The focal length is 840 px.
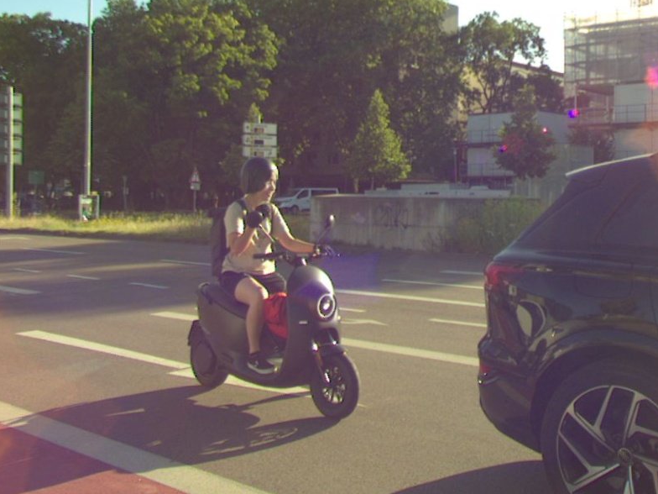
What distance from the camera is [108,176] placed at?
68.7m

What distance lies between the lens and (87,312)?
10.6 metres

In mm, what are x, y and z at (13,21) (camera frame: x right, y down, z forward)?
(-27960, -19637, 76499)

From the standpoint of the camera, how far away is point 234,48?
67.2 metres

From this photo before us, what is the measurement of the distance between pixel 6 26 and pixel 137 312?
241 feet

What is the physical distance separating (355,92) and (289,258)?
70613mm

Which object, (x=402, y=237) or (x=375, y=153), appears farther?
(x=375, y=153)

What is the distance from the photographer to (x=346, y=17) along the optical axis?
77.5 meters

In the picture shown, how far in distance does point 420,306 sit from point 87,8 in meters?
23.0

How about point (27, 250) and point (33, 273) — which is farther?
point (27, 250)

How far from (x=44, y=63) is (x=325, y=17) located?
26.5m

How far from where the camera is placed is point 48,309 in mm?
10950

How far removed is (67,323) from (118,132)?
176 ft

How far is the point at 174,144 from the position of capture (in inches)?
2461

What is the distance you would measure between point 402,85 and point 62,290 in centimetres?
6828

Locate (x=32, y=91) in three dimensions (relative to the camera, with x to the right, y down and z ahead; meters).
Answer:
(-27.65, -14.32, 80.99)

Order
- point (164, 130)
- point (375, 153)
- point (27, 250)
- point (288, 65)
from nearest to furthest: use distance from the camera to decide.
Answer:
point (27, 250) < point (375, 153) < point (164, 130) < point (288, 65)

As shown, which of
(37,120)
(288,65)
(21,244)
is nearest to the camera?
(21,244)

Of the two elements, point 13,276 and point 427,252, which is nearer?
point 13,276

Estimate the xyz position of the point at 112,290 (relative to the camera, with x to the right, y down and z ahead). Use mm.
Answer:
(-3203, 593, 12985)

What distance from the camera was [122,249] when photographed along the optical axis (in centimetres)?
2128

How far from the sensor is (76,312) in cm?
1064

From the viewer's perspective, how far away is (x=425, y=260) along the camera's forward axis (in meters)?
16.2
